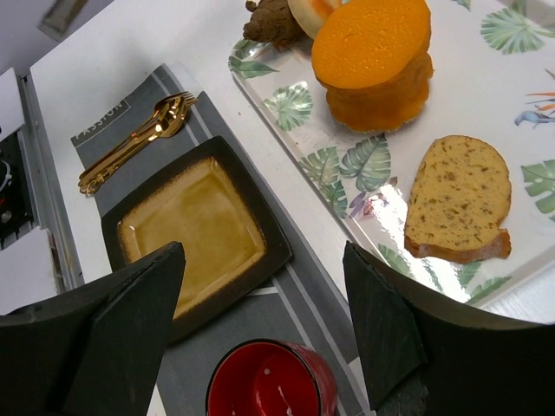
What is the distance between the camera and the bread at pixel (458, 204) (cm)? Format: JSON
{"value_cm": 30.0}

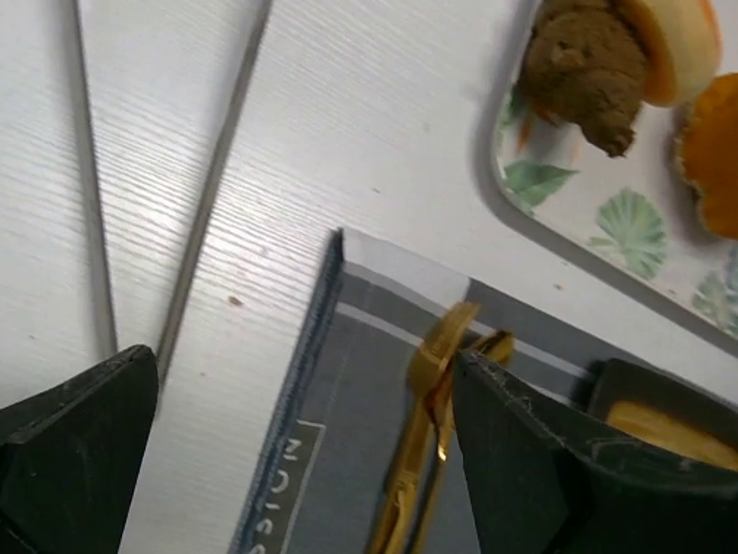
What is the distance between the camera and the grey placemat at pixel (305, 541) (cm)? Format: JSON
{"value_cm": 28.7}

